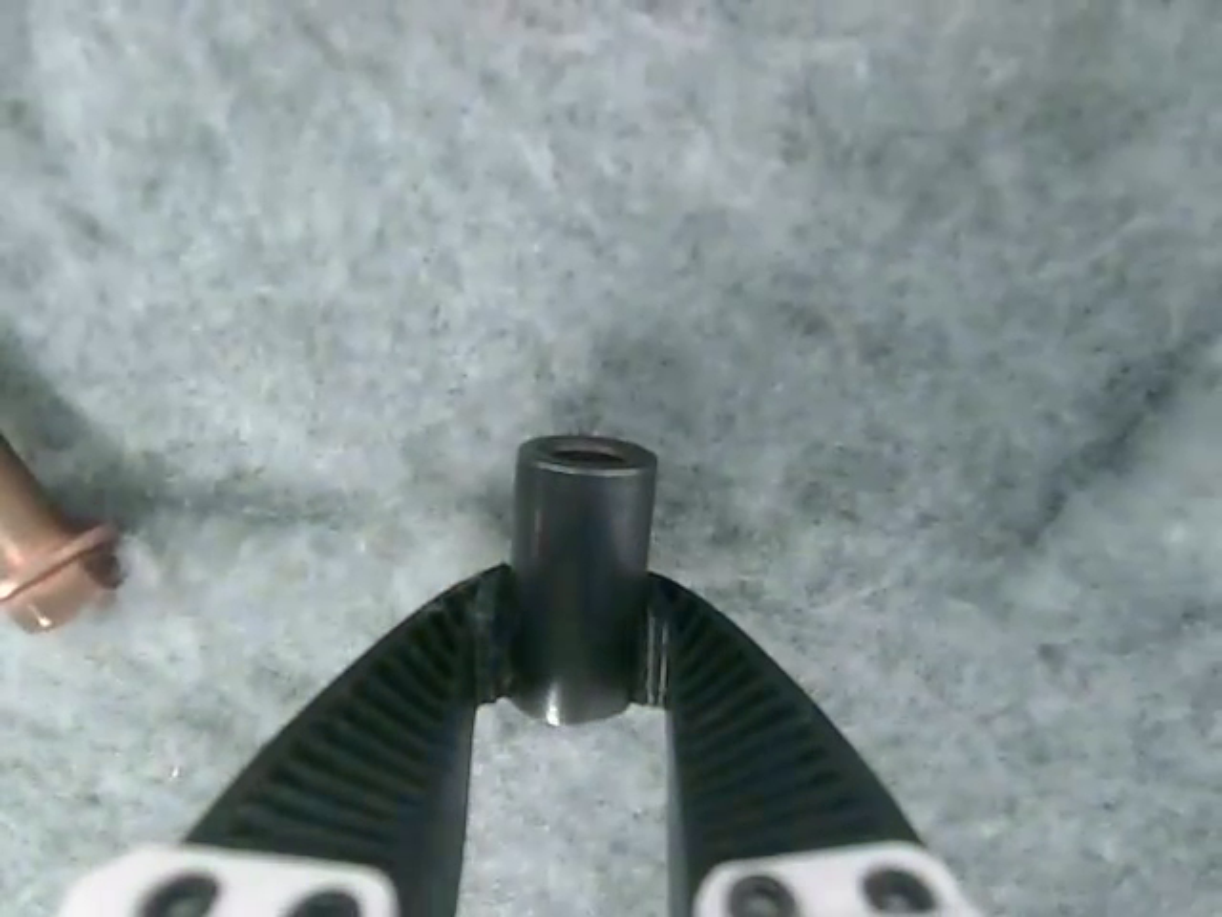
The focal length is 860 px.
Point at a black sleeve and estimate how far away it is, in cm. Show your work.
Pixel: (583, 505)
Endpoints: (574, 723), (585, 435)
Apparent size = sqrt((585 - 574)**2 + (723 - 435)**2) = 288 px
True size ~ 3.9 cm
Depth = focal length * true size / apparent size = 860 * 3.9 / 288 = 11.6 cm
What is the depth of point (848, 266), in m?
0.121
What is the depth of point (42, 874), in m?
0.161
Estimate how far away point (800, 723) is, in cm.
9.7
